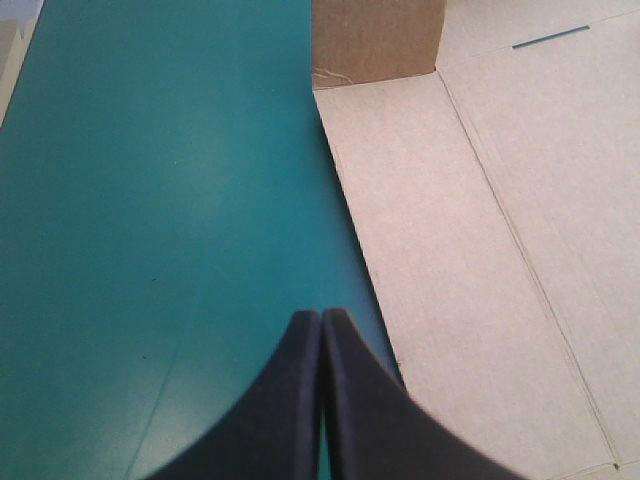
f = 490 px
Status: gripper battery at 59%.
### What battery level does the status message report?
59%

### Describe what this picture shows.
A dark gripper points down over a teal surface, with pale, creased cardboard, seemingly part of an opened box, lying to the right.

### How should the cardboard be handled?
Gently, without bending or tearing it.

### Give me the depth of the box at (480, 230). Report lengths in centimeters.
roughly 29.3 cm

